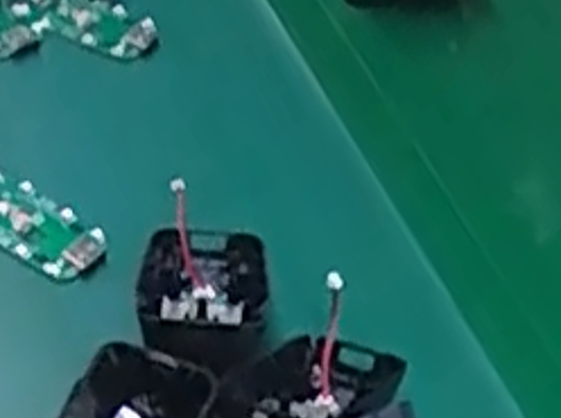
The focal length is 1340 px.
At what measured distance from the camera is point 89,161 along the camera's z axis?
0.551 meters

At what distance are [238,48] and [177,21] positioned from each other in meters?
0.031

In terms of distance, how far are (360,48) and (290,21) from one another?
0.120 ft

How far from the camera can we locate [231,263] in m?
0.493

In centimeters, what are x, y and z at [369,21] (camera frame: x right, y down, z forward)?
(4.3, -9.2, 66.5)

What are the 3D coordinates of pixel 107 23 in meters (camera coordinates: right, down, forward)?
(-0.079, -0.085, 0.613)

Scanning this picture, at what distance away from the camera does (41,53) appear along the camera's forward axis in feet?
1.963

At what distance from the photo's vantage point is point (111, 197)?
538 mm

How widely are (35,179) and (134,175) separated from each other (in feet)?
0.137

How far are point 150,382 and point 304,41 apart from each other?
258mm

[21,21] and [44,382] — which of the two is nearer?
[44,382]

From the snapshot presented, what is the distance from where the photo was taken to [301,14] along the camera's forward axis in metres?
0.647

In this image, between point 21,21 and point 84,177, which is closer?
point 84,177

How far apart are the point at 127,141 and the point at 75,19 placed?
8.0cm

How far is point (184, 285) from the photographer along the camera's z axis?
1.612 feet

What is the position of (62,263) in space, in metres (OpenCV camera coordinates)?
(-0.081, 0.020, 0.495)

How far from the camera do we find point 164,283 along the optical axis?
48.5 centimetres

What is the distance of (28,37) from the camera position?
0.603 metres

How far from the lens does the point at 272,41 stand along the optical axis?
62.6cm

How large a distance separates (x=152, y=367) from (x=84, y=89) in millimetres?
199
